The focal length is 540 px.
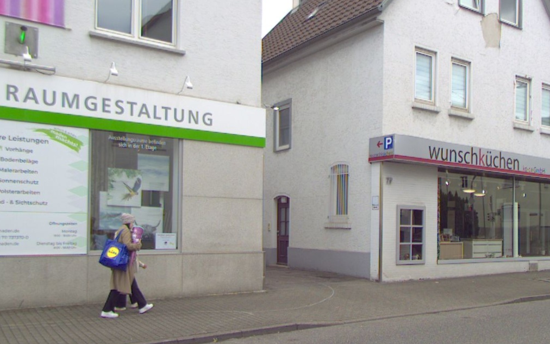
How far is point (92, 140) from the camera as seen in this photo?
36.2ft

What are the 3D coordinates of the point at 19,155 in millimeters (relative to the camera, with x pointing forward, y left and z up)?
(9146, 4265, 247)

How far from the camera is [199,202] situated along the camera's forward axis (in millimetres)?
10858

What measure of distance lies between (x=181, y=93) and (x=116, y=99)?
4.25 ft

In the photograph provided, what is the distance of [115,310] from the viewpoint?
845 cm

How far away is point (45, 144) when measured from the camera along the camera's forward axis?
30.8ft

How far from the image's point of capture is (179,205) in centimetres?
1061

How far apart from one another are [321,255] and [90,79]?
8161 mm

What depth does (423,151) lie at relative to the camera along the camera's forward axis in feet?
44.9

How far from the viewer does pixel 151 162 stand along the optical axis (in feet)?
35.6

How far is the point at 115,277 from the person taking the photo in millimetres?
8372

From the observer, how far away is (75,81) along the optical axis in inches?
382

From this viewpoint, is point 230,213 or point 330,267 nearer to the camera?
point 230,213

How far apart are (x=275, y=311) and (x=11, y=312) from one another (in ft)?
13.5

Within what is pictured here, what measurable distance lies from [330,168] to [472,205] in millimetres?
14416

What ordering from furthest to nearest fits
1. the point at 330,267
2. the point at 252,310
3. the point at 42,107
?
1. the point at 330,267
2. the point at 42,107
3. the point at 252,310

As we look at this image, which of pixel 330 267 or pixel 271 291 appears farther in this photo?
pixel 330 267

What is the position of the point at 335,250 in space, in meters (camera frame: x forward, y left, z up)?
(14.77, -1.68, -2.12)

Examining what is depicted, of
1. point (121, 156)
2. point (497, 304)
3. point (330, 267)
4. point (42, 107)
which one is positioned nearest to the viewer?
point (42, 107)

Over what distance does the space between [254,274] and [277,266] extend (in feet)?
14.2

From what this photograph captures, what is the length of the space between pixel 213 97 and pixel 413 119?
6002mm

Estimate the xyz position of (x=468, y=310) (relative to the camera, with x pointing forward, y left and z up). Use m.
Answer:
(9.46, -3.52, -2.41)

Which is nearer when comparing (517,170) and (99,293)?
(99,293)
